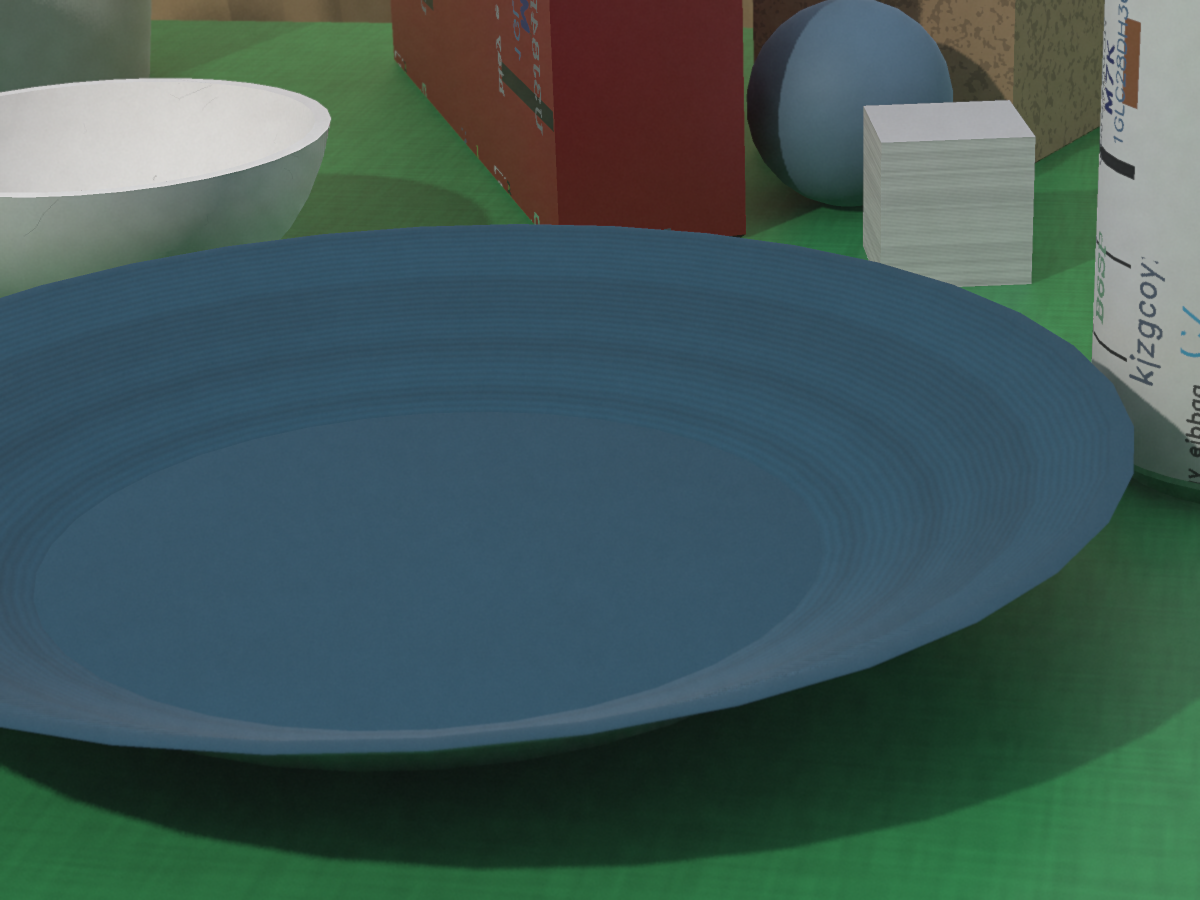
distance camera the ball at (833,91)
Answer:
515 mm
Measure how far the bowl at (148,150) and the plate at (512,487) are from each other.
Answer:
173 mm
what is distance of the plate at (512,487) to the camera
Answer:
391 mm
